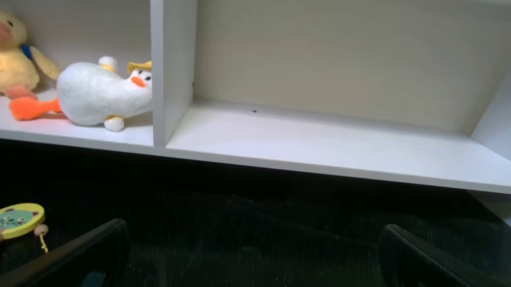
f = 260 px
If the image were mirrored left-to-right, which side would the white duck plush be on relative to the yellow duck, right or left? Answer in JSON.
Answer:
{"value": "left"}
Would telling the robot to swing its gripper rightward in the camera frame send it away from it or toward it, with respect to the yellow duck? Answer in JSON.
Answer:
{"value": "away from it"}
If you covered the left half of this photo with your hand, would most of the white duck plush still be visible? Answer in JSON.
Answer:
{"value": "no"}
